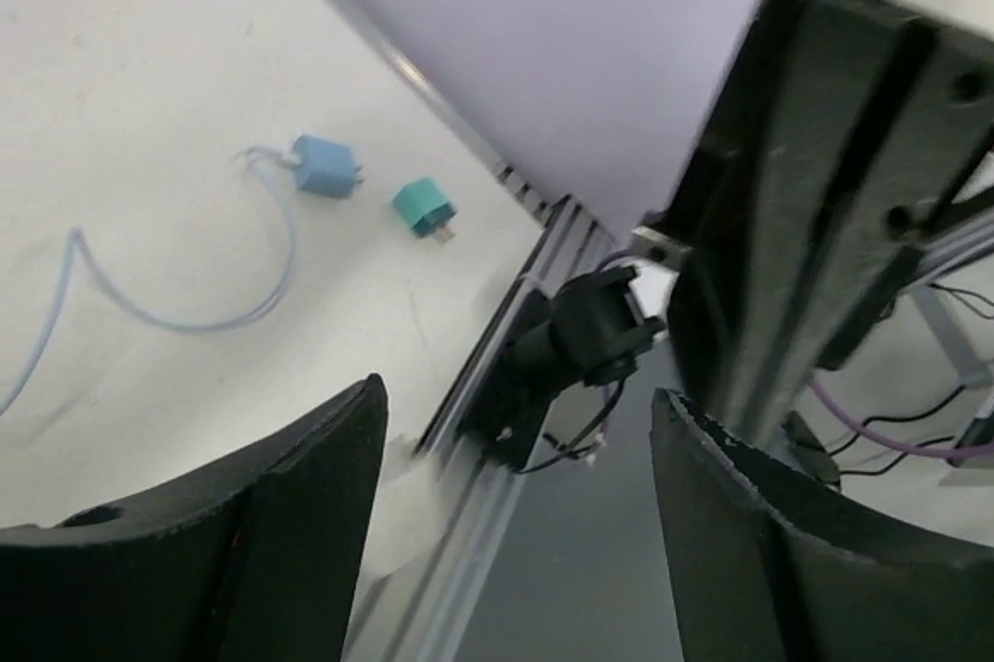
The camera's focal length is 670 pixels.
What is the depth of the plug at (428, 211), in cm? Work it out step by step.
Real size ≈ 6.3 cm
Edges: (407, 184), (449, 238)
Size in the image = √((449 − 407)² + (238 − 184)²) = 68 px
Distance = focal length × real size ÷ size in the image = 670 × 6.3 ÷ 68 = 62.1 cm
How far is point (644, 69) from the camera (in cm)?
71.4
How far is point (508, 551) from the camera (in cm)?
53.3
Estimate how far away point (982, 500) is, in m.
1.052
